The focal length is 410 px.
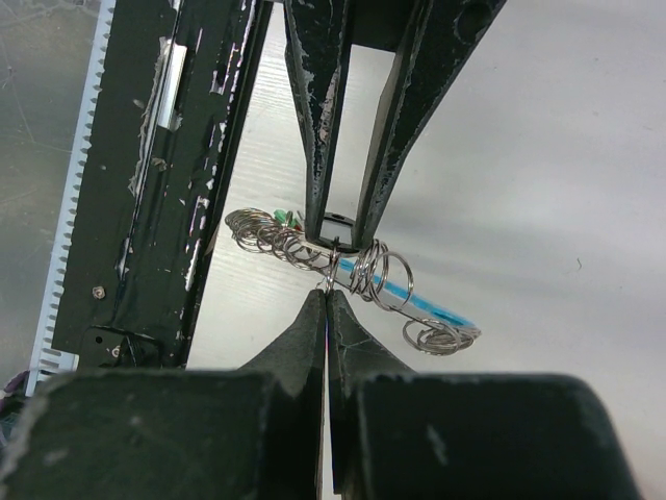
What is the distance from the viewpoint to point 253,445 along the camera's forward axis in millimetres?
31

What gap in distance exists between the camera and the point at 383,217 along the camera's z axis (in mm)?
345

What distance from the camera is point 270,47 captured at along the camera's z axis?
0.338m

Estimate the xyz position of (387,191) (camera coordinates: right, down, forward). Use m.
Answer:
(0.018, -0.019, 0.130)

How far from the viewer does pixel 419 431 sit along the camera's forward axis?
0.032m

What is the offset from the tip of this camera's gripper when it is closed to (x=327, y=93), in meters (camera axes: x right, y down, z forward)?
(0.000, -0.060, -0.038)

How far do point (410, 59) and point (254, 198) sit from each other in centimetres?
25.9

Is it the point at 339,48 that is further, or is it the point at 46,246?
the point at 46,246

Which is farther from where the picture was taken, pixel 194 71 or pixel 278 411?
pixel 194 71

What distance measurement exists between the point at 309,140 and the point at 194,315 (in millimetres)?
283

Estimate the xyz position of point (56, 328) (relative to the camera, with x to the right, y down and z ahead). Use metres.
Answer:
(-0.248, 0.069, 0.361)

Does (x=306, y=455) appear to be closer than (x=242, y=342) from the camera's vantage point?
Yes

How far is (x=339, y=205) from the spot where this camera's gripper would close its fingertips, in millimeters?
204

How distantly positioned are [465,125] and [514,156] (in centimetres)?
4.8

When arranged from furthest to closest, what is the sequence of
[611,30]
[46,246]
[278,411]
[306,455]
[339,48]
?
[46,246] > [611,30] > [339,48] > [306,455] > [278,411]

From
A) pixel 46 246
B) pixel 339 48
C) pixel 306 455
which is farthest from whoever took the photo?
pixel 46 246

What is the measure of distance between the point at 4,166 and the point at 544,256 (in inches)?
18.62

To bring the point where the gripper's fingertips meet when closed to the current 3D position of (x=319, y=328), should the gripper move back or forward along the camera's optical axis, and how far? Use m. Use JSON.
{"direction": "back", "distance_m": 0.046}

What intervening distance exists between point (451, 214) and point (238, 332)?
211 mm

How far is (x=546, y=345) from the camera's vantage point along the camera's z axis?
13.71 inches

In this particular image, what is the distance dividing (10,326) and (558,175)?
49.9 cm

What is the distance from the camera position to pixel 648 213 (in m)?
0.335

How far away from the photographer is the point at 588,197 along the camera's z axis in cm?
33.6

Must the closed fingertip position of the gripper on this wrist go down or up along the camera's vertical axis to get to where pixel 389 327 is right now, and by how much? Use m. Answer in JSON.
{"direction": "down", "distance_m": 0.049}

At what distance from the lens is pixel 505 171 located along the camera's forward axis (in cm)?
33.7

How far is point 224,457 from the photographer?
3.0 cm

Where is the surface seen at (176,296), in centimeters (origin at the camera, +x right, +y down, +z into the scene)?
(-13.8, 4.0, 35.7)
